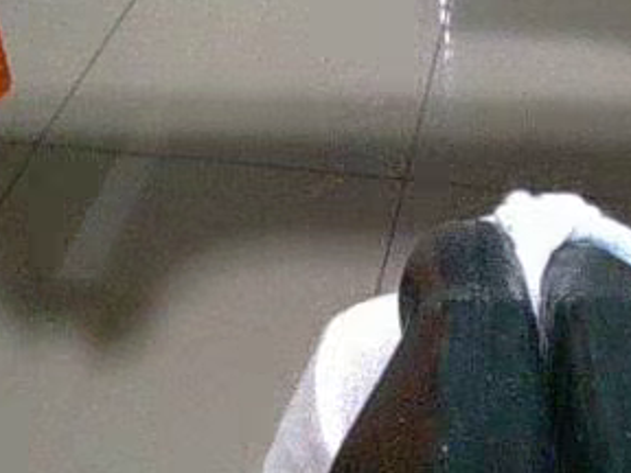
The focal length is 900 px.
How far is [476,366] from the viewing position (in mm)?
69

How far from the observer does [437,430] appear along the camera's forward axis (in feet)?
0.210

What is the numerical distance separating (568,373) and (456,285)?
0.014 m

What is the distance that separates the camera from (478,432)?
0.063 metres

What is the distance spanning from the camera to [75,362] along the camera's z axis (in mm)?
1034

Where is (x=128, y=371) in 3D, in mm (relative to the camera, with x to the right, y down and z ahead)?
(-197, 143, 1014)

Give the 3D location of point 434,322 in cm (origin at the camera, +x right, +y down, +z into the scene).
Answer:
(1.0, 0.7, 7.6)

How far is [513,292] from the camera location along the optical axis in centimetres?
8.2

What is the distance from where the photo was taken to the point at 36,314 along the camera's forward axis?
108.4 cm

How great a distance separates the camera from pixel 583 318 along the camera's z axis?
73 millimetres

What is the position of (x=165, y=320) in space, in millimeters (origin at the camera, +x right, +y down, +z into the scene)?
(-165, 93, 1048)

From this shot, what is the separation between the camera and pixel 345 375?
0.354 ft

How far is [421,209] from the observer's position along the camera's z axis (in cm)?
110.6
